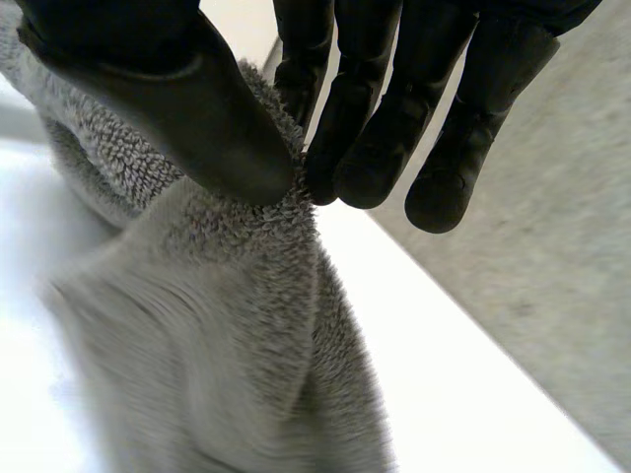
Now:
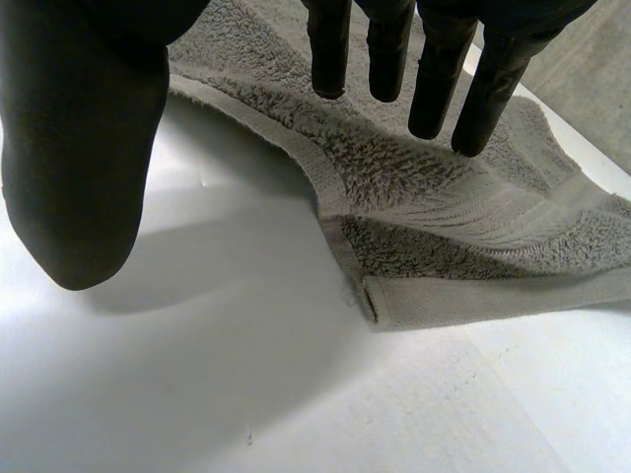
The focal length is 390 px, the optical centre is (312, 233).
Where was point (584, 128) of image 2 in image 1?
[444, 283]
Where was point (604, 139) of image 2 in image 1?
[459, 294]
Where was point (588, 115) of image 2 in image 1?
[445, 273]
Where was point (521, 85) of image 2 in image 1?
[395, 243]
